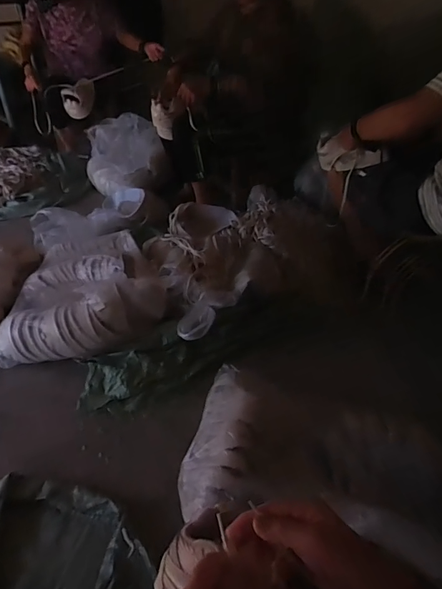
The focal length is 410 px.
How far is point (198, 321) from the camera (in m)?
1.179
